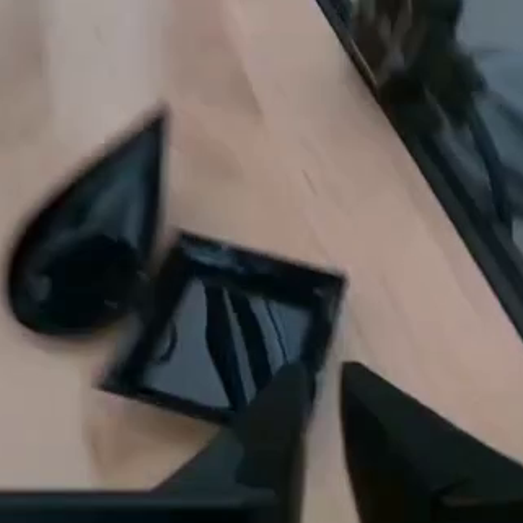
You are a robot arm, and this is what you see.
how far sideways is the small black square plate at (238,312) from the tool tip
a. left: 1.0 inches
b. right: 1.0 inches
a. left: 1.0 inches

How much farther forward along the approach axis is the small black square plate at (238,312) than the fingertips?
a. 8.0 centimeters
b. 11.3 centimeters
a. 8.0 centimeters

